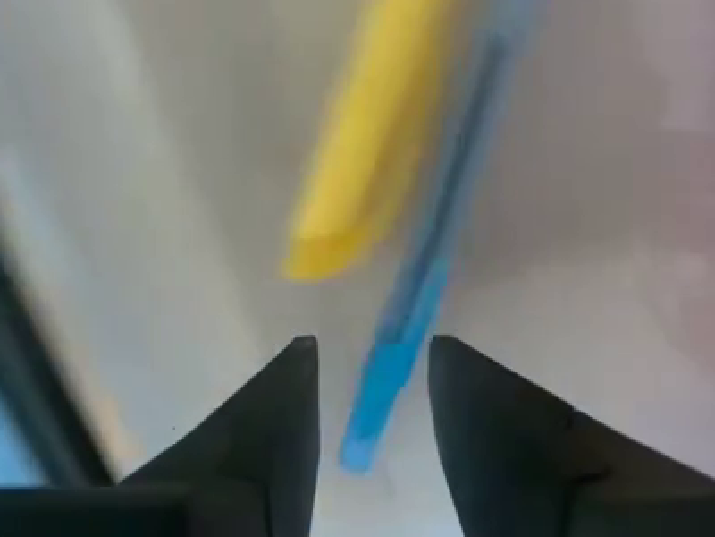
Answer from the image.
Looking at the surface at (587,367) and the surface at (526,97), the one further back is the surface at (587,367).
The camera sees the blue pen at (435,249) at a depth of 13 cm.
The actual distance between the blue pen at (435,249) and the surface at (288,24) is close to 6 cm.
